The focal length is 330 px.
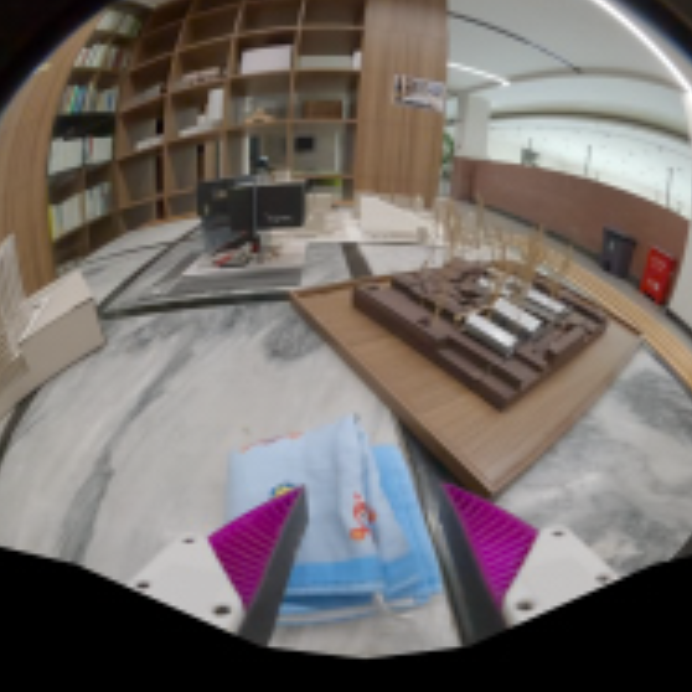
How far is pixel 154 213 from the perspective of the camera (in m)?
2.928

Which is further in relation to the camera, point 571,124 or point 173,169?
point 571,124

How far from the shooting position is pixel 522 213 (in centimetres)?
474.7

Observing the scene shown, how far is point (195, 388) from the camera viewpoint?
1.162 ft

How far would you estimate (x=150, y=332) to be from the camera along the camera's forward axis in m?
0.466

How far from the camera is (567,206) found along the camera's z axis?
369.2cm

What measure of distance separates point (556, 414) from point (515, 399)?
2.21 inches

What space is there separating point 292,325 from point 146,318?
0.286 meters

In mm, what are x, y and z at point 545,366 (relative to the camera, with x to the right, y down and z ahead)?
(242, 22, 345)

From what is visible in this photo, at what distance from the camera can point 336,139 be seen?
4.912 m

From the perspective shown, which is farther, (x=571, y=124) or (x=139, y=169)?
(x=571, y=124)

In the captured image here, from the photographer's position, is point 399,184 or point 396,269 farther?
point 399,184

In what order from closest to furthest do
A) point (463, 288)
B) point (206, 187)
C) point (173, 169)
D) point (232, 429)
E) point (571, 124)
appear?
point (232, 429), point (463, 288), point (206, 187), point (173, 169), point (571, 124)

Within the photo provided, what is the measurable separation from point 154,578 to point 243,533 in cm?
4.4

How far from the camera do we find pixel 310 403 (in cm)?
33.7

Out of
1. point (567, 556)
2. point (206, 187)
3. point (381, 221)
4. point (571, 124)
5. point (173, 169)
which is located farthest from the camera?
point (571, 124)

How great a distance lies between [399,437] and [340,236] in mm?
794

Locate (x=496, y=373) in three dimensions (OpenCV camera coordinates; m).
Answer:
(0.170, 0.030, 0.340)

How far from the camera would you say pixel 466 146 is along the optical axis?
556.7 cm

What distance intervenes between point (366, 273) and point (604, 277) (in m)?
3.467

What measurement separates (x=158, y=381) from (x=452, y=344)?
37.3cm

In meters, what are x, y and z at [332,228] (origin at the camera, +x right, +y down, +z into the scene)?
(-0.047, -0.398, 1.055)

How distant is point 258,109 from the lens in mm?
2062
